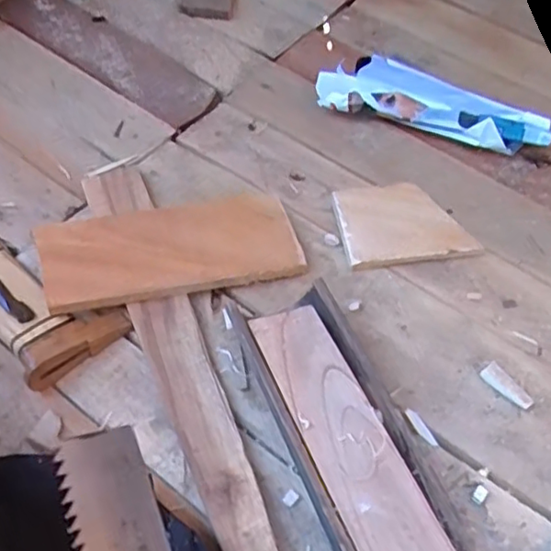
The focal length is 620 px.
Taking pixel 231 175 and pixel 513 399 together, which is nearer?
pixel 513 399

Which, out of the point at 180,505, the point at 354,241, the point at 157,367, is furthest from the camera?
the point at 354,241

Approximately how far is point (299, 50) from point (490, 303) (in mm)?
425

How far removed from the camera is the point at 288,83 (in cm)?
78.2

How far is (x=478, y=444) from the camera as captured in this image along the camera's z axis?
0.524 meters

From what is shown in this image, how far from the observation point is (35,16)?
834 mm

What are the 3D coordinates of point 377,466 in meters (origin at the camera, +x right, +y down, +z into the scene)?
(0.074, 0.138, 0.450)

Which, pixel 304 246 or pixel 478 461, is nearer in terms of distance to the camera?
pixel 478 461

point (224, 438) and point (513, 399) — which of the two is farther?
point (513, 399)

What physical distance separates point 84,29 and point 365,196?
450 mm

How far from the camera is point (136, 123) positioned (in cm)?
72.6

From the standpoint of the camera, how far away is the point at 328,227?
65.8 centimetres

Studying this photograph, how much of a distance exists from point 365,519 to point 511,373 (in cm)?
21.8

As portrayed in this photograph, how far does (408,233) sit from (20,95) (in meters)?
0.518

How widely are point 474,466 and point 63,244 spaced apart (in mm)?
410

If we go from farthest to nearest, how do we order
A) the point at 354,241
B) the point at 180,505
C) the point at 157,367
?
the point at 354,241 > the point at 157,367 > the point at 180,505

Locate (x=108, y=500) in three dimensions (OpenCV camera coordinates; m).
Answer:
(-0.062, 0.084, 0.232)

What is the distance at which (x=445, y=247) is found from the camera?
627 millimetres

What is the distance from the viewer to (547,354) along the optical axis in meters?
0.585

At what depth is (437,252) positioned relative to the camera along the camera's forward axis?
0.625m

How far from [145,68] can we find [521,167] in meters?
0.470

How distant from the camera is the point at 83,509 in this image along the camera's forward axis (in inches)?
8.79

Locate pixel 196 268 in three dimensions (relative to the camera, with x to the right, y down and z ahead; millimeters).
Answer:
(-73, -6, 572)
